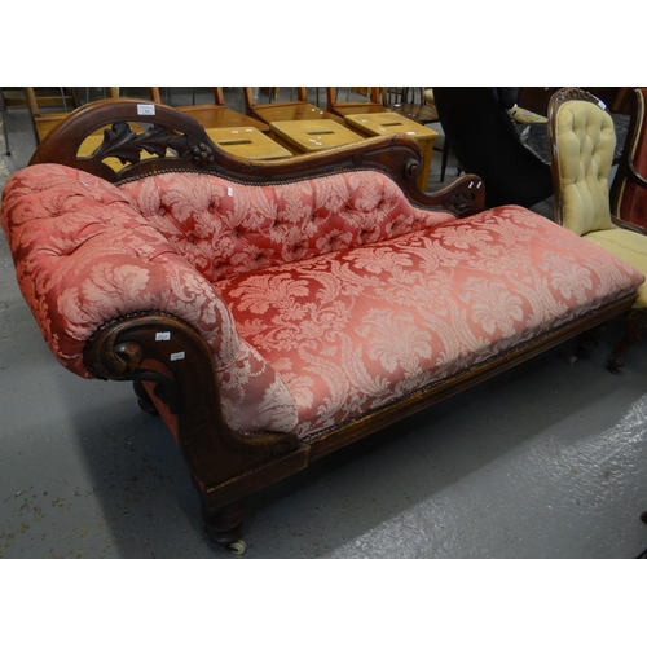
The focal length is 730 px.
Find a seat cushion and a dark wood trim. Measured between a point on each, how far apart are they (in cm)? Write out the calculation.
Seat cushion: pixel (417, 308), depth ≈ 213.1 cm
Dark wood trim: pixel (205, 157), depth ≈ 208.6 cm
Gap across the image ≈ 74.5 cm
Depth gap = 213.1 - 208.6 = 4.5 cm
Distance = √(gap across the image² + depth gap²) = √(74.5² + 4.5²) = 74.6 cm
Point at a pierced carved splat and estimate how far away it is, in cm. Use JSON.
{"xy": [150, 144], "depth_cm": 201.7}
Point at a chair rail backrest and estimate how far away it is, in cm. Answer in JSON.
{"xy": [581, 159], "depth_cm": 281.9}
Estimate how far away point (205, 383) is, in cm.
163.3
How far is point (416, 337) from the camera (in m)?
2.057
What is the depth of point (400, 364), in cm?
199.4
